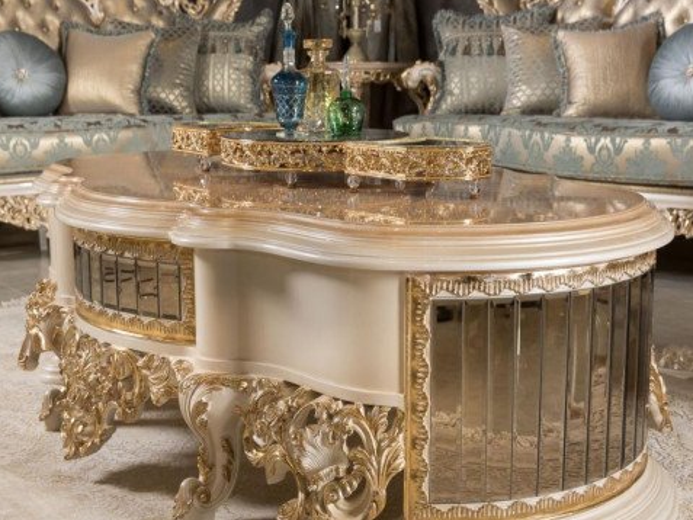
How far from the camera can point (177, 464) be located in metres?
2.11

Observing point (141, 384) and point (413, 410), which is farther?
point (141, 384)

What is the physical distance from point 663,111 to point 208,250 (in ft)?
8.47

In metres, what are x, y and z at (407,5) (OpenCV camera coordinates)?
(0.32, -1.35, 5.74)

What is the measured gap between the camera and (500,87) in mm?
4452

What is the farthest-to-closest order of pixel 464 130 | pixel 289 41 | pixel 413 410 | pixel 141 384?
pixel 464 130 → pixel 289 41 → pixel 141 384 → pixel 413 410

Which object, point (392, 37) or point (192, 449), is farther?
point (392, 37)

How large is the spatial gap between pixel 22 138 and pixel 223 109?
3.38ft

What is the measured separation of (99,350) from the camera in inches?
78.3

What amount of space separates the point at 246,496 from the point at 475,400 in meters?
0.57

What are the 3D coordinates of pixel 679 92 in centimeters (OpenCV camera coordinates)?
(118, -60, 382)

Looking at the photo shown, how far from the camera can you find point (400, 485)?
1.99 m

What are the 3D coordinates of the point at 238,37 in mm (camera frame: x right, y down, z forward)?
(-479, -995, 4840)

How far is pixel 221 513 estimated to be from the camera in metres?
1.86

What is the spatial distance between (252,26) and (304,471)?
3.53 metres

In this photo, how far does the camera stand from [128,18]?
498cm

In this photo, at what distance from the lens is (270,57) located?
232 inches

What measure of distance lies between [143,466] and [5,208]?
7.02ft

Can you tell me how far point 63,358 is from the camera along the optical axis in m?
2.20

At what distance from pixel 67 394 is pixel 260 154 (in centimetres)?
60

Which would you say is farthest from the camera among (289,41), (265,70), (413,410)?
(265,70)

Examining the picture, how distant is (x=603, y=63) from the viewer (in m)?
4.07

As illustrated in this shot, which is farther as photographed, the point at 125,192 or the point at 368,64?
the point at 368,64
